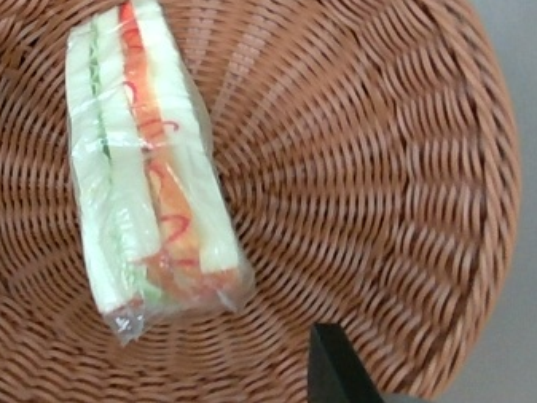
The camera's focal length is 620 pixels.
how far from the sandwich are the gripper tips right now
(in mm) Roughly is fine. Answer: 71 mm, roughly.
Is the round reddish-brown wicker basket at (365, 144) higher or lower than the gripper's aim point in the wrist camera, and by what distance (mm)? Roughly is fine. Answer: Roughly 24 mm up.
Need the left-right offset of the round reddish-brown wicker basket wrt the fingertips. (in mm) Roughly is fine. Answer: Roughly 105 mm to the right for the round reddish-brown wicker basket.
